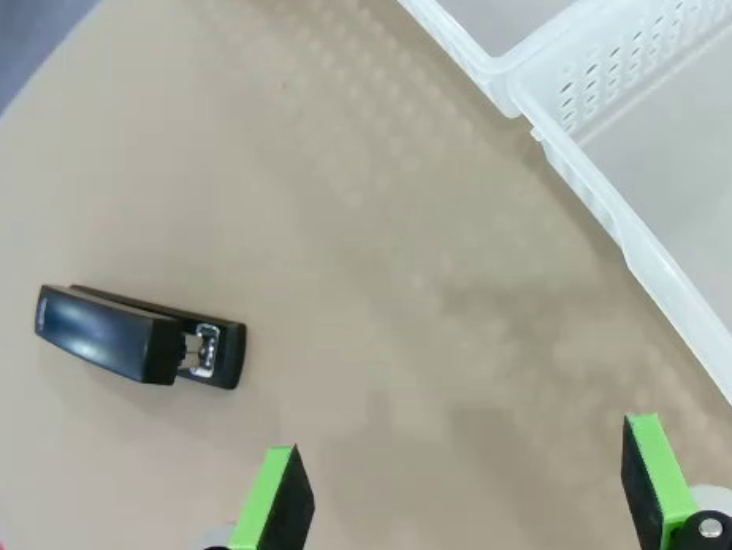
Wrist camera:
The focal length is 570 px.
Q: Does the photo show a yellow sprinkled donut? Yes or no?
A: No.
Q: If you measured from the camera, would point (116, 29) or point (393, 289) be closer?
A: Point (393, 289).
